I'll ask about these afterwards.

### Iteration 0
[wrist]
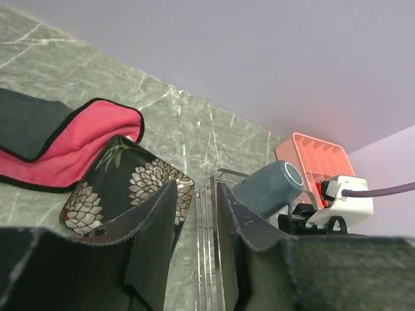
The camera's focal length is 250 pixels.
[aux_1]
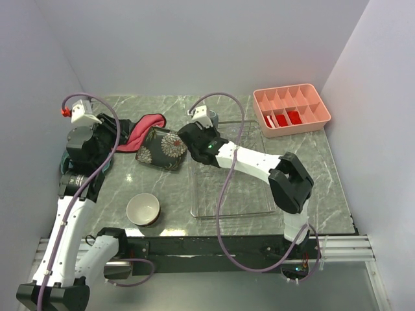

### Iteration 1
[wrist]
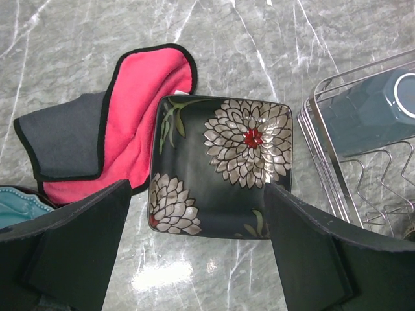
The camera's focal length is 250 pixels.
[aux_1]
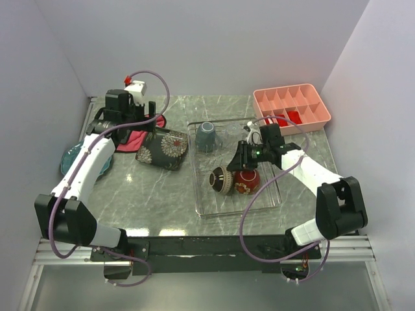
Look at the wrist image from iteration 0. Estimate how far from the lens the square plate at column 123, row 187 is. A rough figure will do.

46 centimetres.

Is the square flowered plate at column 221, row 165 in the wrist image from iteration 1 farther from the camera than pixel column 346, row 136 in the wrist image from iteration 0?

No.

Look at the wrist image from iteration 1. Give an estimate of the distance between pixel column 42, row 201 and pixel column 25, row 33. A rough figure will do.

26 centimetres.

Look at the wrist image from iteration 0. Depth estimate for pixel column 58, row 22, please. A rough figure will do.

52 centimetres.

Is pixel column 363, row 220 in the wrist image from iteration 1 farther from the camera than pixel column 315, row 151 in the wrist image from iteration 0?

No.

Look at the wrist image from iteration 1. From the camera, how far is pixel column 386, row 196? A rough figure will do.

38 centimetres.

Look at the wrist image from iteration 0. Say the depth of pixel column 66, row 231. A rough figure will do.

39 centimetres.

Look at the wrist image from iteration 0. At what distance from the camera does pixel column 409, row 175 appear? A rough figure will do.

78 centimetres.

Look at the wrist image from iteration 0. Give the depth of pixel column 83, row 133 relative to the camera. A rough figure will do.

45 centimetres.

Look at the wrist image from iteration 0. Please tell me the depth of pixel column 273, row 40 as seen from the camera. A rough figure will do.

56 centimetres.

